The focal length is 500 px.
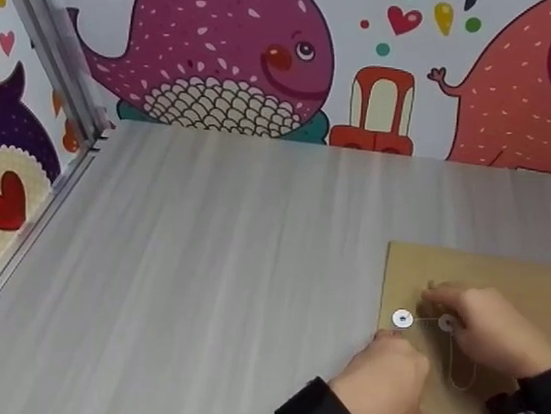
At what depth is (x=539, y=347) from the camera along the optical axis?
1.476 ft

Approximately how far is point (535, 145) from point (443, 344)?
36.6cm

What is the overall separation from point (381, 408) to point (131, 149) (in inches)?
23.17

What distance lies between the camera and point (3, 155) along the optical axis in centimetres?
76.4

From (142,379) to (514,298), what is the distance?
45.6cm

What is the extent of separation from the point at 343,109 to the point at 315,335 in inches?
14.12

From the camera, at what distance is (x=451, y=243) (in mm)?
678

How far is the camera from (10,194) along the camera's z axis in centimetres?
78.4

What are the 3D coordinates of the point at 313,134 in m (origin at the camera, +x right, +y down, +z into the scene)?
(0.064, -0.117, 0.827)

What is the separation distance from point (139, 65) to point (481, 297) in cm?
60.8

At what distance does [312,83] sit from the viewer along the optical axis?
30.07 inches

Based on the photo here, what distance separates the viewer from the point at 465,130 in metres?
0.75

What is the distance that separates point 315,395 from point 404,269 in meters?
0.27

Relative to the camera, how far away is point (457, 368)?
55.3 centimetres

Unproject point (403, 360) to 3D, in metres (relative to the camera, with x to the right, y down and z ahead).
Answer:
(0.124, 0.149, 0.472)

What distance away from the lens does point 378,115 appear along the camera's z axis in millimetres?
772

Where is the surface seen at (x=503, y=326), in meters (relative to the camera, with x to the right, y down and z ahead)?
(0.227, 0.119, 0.471)

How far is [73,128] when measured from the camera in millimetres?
896
